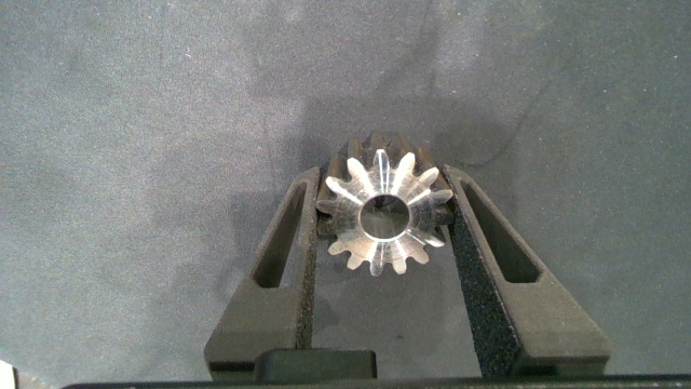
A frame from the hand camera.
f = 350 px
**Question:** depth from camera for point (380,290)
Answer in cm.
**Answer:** 14.4 cm

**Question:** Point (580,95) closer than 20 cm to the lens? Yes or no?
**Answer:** yes

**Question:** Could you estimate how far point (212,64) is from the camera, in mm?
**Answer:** 112 mm

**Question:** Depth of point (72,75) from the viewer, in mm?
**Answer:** 114 mm

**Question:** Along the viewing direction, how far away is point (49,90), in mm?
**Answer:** 116 mm

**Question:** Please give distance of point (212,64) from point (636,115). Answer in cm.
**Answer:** 13.9 cm

